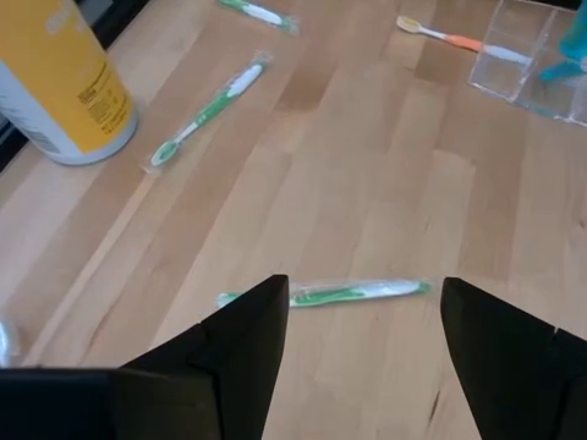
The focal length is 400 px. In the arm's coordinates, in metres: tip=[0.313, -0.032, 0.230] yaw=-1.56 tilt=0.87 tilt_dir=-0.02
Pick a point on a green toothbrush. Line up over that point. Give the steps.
Green toothbrush: pixel (335, 291)
Going straight down, the gripper lands at: (328, 397)
Error right in the image ≈ 0.006 m
Error up in the image ≈ 0.086 m
Image right, in the arm's axes = (cos(yaw), sin(yaw)) = (cos(-1.56), sin(-1.56)) = (0.011, -1.000)
Image up, in the arm's axes = (-sin(yaw), cos(yaw)) = (1.000, 0.011)
Move = error right × image right + error up × image up = 0.006 × (0.011, -1.000) + 0.086 × (1.000, 0.011) = (0.086, -0.005) m
Goal = tip + move = (0.313, -0.032) + (0.086, -0.005) = (0.399, -0.037) m
Length of the move = √(0.086² + (-0.005)²) = 0.086 m
Lined up already (within 0.02 m)? 0.086 ≥ 0.02, so no
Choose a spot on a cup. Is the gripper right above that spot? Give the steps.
Cup: pixel (574, 73)
Going straight down, the gripper lands at: (328, 397)
Error right in the image ≈ 0.255 m
Error up in the image ≈ 0.304 m
Image right, in the arm's axes = (cos(yaw), sin(yaw)) = (cos(-1.56), sin(-1.56)) = (0.011, -1.000)
Image up, in the arm's axes = (-sin(yaw), cos(yaw)) = (1.000, 0.011)
Move = error right × image right + error up × image up = 0.255 × (0.011, -1.000) + 0.304 × (1.000, 0.011) = (0.307, -0.252) m
Goal = tip + move = (0.313, -0.032) + (0.307, -0.252) = (0.620, -0.284) m
Length of the move = √(0.307² + (-0.252)²) = 0.397 m
Lined up (within 0.02 m)? 0.397 ≥ 0.02, so no
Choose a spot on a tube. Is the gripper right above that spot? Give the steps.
Tube: pixel (586, 31)
Going straight down, the gripper lands at: (328, 397)
Error right in the image ≈ 0.240 m
Error up in the image ≈ 0.305 m
Image right, in the arm's axes = (cos(yaw), sin(yaw)) = (cos(-1.56), sin(-1.56)) = (0.011, -1.000)
Image up, in the arm's axes = (-sin(yaw), cos(yaw)) = (1.000, 0.011)
Move = error right × image right + error up × image up = 0.240 × (0.011, -1.000) + 0.305 × (1.000, 0.011) = (0.308, -0.237) m
Goal = tip + move = (0.313, -0.032) + (0.308, -0.237) = (0.621, -0.269) m
Length of the move = √(0.308² + (-0.237)²) = 0.389 m
Lined up (within 0.02 m)? 0.389 ≥ 0.02, so no
